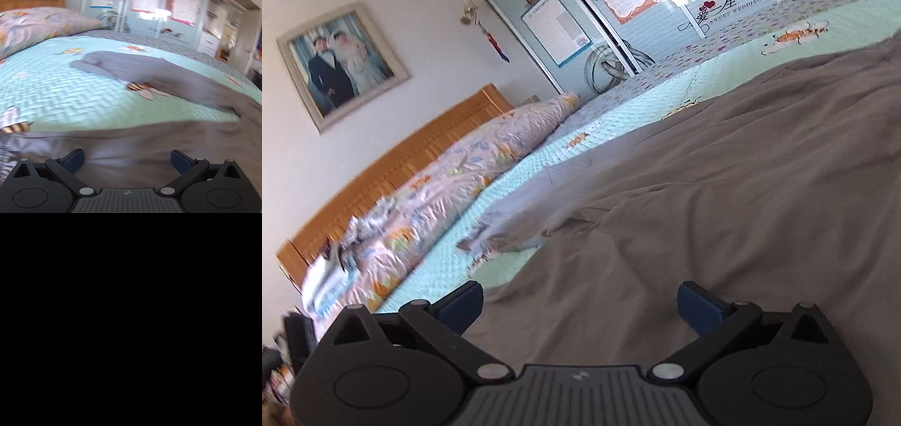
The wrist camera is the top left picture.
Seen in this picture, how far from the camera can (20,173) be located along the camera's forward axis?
6.2cm

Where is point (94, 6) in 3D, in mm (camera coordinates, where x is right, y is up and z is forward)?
(-621, 1783, 1884)

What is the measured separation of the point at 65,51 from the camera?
0.47m

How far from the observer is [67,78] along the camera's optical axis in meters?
0.29

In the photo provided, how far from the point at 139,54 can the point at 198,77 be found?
268 mm

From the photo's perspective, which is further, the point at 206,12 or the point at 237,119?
the point at 206,12

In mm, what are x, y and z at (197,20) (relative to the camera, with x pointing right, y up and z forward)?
(1123, 1475, 1805)

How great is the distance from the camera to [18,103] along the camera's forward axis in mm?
186

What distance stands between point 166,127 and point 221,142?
0.340 feet

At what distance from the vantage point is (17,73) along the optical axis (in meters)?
0.29

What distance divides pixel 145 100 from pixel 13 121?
9.19 inches

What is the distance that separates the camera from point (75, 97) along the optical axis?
9.24 inches

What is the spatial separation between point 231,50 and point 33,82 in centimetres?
385.1

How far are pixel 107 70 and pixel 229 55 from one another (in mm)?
3711

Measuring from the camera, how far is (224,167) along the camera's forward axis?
0.07 m

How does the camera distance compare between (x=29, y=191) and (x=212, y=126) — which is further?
(x=212, y=126)

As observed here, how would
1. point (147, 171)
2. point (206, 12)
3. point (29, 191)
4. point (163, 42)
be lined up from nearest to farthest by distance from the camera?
1. point (29, 191)
2. point (147, 171)
3. point (163, 42)
4. point (206, 12)

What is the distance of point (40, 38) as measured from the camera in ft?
1.85

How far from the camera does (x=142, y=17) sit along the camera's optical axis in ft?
6.44

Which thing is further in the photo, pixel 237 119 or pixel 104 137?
pixel 237 119

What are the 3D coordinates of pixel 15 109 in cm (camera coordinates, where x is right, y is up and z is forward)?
(-19.3, 0.0, 17.2)

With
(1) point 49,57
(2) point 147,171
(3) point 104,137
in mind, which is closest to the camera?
(2) point 147,171

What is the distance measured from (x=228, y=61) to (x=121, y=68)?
3626 mm
